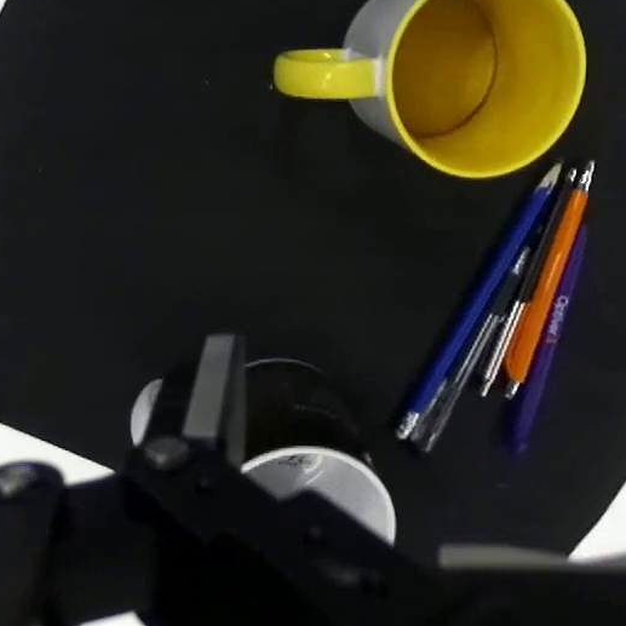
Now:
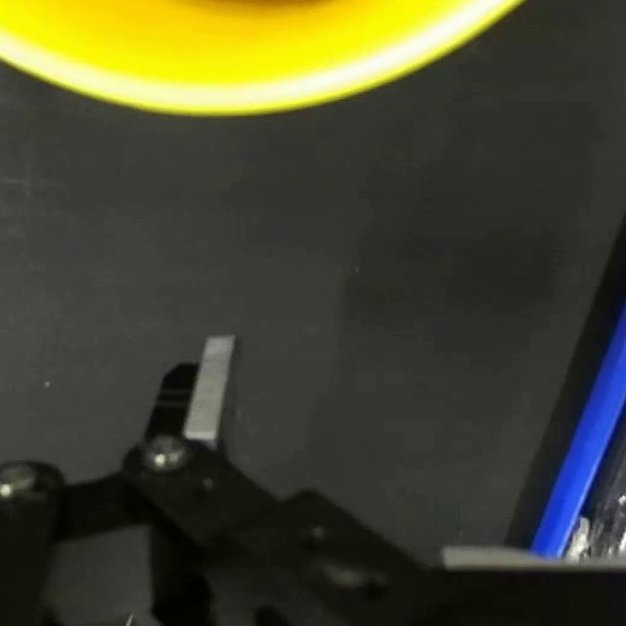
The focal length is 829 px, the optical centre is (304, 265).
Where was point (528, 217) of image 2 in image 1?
[451, 241]
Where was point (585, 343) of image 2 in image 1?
[457, 298]
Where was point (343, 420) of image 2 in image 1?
[354, 308]
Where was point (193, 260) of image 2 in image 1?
[320, 223]
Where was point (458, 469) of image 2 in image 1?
[392, 342]
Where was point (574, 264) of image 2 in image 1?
[461, 264]
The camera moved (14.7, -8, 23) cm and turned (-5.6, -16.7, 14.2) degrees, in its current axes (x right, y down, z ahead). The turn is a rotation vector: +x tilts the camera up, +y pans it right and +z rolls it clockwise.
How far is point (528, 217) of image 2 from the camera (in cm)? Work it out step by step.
Match in image 1: (451, 241)
Lens distortion: small
Without the rotation = (451, 241) rotated by (5.6, 16.7, -14.2) degrees = (700, 81)
Parallax in x = 700 - 528 = 172 px
Pixels from centre = 700 - 304 = 396 px
Depth = (focal length * move right - pixels from centre * move ahead) / parallax = (829 * 14.7 - 396 * 23) / 172 = (12186.3 - 9108) / 172 = 3078.3 / 172 = 17.9 cm
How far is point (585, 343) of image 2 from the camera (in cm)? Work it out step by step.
Match in image 1: (457, 298)
Lens distortion: small
Without the rotation = (457, 298) rotated by (5.6, 16.7, -14.2) degrees = (721, 141)
Parallax in y = 141 - 343 = -202 px
Pixels from centre = 141 - 265 = -124 px
Depth = (focal length * move down - pixels from centre * move ahead) / parallax = (829 * (-8) - (-124) * 23) / (-202) = (-6632 - (-2852)) / (-202) = -3780 / (-202) = 18.7 cm
